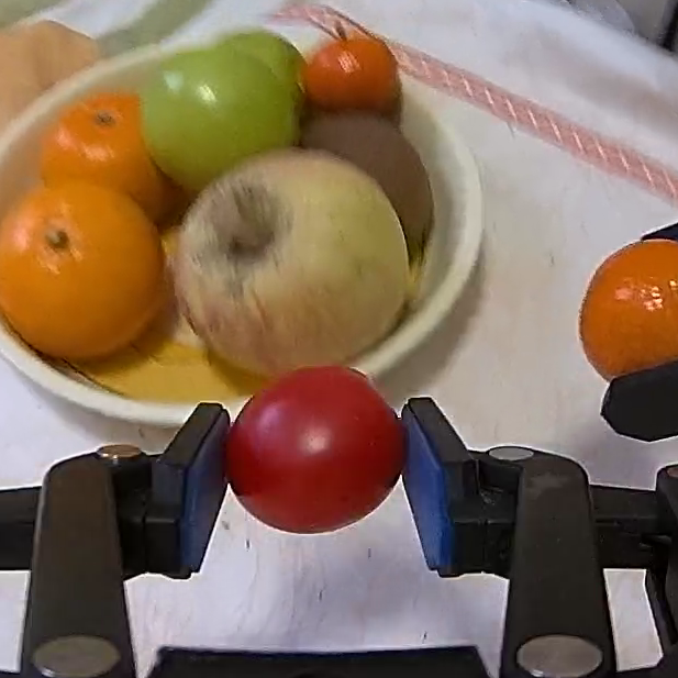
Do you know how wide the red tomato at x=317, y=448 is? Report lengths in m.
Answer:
The red tomato at x=317, y=448: about 0.033 metres.
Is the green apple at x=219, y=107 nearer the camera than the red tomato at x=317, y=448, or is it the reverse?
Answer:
It's the red tomato.
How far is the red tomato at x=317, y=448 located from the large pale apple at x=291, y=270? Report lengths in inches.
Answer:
Around 3.7 inches, point to point.
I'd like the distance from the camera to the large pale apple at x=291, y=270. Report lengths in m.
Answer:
It's 0.234 metres away.
